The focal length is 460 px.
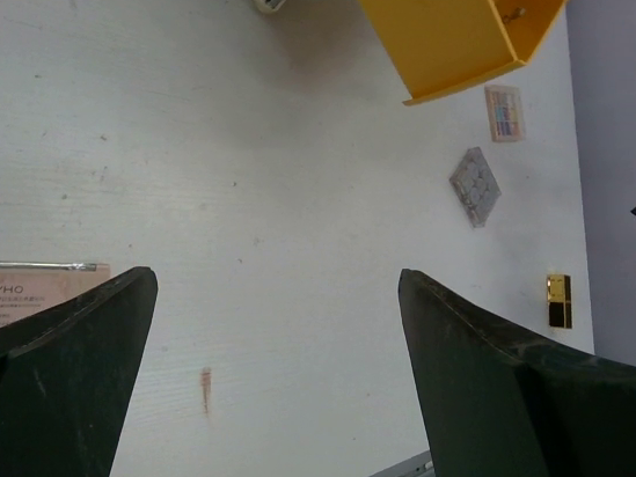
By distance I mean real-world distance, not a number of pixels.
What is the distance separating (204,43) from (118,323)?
25.7 centimetres

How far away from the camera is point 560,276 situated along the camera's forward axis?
0.65 meters

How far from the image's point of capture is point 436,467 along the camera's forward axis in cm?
11.7

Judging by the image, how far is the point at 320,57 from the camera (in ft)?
1.28

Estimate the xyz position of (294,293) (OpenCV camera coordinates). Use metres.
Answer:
(-0.019, 0.043, 0.358)

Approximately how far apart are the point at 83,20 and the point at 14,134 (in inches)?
3.31

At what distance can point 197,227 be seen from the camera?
1.001 ft

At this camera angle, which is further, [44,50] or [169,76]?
[169,76]

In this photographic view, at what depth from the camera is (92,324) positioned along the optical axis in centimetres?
10.3

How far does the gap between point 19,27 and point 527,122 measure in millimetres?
622

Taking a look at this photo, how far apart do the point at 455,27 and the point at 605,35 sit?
2.390ft

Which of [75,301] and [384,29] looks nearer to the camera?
[75,301]

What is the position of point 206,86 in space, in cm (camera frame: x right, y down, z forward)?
(-7.9, -10.8, 31.6)

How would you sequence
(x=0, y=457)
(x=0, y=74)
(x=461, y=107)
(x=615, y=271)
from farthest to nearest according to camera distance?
(x=615, y=271)
(x=461, y=107)
(x=0, y=74)
(x=0, y=457)

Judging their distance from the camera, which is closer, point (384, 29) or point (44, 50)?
point (44, 50)

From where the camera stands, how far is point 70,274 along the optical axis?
0.24m

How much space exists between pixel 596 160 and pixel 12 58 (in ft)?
2.85

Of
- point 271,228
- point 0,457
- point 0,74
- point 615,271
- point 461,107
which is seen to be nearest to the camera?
point 0,457

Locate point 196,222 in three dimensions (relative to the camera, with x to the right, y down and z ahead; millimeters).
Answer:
(-83, -11, 304)

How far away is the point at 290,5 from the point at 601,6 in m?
0.71

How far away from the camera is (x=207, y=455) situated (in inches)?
11.83

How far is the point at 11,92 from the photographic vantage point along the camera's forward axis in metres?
0.23

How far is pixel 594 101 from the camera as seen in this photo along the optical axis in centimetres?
81.1
